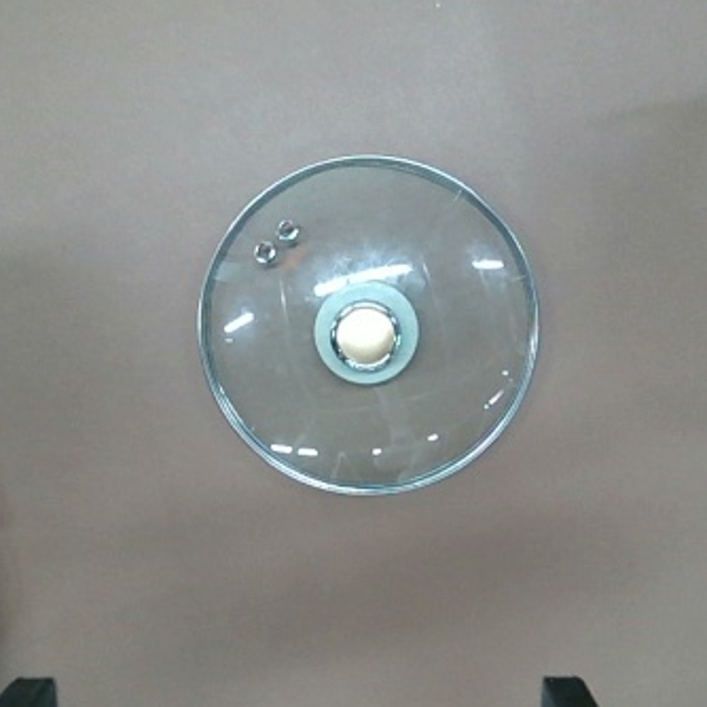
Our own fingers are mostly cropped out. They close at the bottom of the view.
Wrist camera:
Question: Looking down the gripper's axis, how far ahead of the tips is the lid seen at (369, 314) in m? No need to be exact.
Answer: The lid seen at (369, 314) lies ahead of the gripper tips, along the gripper axis, by 0.40 m.

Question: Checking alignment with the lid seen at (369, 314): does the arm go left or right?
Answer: In this image, the lid seen at (369, 314) sits on the gripper's right.

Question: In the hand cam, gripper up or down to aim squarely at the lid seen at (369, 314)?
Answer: To face the lid seen at (369, 314) head-on, the arm should shift in its camera frame up.

